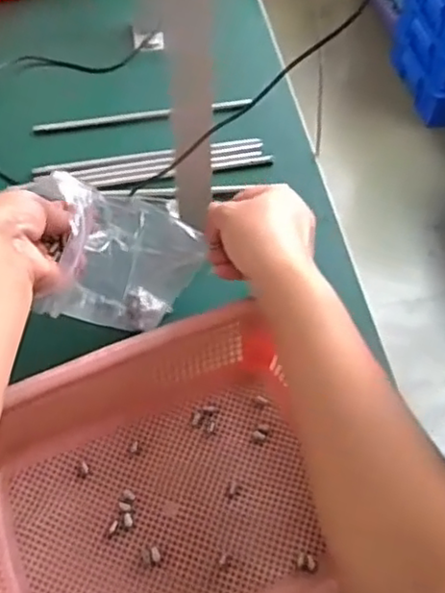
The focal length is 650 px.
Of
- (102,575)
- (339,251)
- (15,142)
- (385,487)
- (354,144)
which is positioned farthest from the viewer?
(354,144)

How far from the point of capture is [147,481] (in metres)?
0.503

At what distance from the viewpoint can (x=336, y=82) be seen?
2.482m

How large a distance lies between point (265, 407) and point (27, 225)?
0.236 metres

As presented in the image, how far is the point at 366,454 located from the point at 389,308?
1203mm

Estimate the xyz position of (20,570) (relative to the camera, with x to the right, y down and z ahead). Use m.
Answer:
(-0.145, 0.196, 0.459)

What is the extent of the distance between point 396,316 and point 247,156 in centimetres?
92.6

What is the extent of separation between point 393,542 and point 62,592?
25.3cm

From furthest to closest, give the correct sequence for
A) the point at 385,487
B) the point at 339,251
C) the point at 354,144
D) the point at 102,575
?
the point at 354,144 → the point at 339,251 → the point at 102,575 → the point at 385,487

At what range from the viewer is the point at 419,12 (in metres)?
1.742

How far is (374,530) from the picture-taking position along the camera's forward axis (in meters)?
0.340

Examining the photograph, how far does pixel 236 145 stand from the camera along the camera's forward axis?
67.8cm

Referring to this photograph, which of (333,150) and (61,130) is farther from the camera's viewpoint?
(333,150)

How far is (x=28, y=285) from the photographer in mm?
429

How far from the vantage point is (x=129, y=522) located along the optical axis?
486mm

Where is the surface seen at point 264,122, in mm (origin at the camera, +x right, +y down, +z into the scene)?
(44, -185, 700)

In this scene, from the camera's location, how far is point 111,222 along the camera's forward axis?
0.537 meters

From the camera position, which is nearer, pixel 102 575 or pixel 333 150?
pixel 102 575

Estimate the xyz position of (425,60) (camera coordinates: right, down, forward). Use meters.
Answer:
(0.532, -0.623, 1.760)

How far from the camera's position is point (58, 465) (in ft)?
1.652

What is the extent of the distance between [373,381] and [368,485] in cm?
5.7

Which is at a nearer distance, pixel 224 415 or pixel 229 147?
pixel 224 415

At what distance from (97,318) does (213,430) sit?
0.148 m
